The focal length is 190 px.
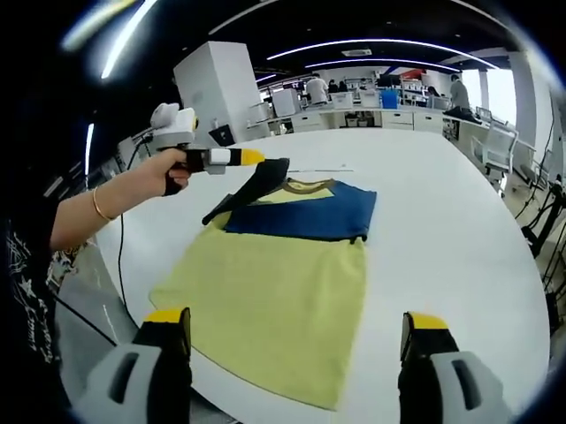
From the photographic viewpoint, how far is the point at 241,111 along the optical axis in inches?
97.39

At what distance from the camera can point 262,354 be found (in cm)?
17.7

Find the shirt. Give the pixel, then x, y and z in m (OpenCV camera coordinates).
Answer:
[274,283], at (-0.026, 0.083, 0.258)

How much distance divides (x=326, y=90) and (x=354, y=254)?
15.654 feet

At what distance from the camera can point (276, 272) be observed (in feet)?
0.90

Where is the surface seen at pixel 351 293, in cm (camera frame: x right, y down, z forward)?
(7.4, 8.6, 21.7)

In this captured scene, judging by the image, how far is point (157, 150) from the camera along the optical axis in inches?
7.85

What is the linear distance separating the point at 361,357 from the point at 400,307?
0.250 ft

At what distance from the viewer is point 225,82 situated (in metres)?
2.04

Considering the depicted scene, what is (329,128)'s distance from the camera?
2.36 metres

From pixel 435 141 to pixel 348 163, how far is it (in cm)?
52.1

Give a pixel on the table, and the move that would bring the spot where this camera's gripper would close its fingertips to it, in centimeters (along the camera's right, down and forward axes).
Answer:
(442, 204), offset (30.5, -10.0, 17.2)

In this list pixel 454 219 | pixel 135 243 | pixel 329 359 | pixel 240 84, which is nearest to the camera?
pixel 329 359

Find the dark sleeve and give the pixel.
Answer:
[243,191]

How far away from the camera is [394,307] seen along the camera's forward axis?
0.608 ft

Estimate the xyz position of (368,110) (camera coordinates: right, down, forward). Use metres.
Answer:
(0.895, -1.363, 1.784)

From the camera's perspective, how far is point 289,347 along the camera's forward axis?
0.18m

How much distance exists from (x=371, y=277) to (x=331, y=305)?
67 millimetres

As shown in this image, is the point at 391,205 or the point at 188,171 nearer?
the point at 188,171

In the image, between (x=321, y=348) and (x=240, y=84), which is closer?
(x=321, y=348)
